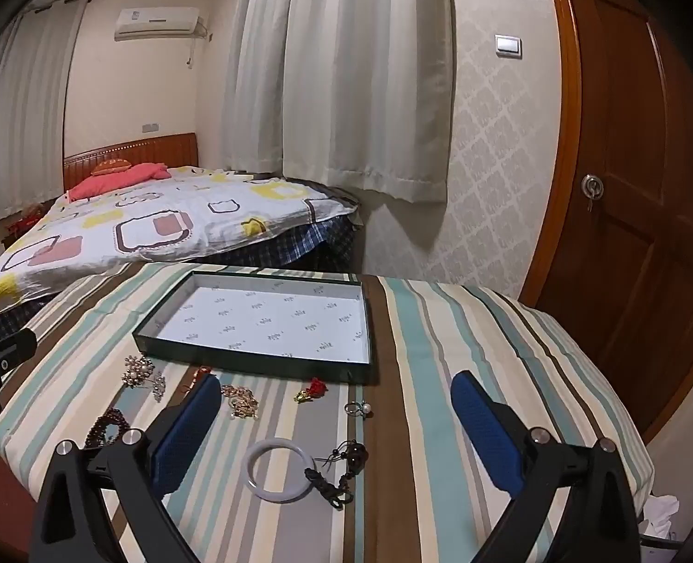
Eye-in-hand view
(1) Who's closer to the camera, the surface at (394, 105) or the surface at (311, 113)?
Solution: surface at (394, 105)
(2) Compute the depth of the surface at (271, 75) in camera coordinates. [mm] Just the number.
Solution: 1149
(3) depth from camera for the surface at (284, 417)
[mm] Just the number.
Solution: 279
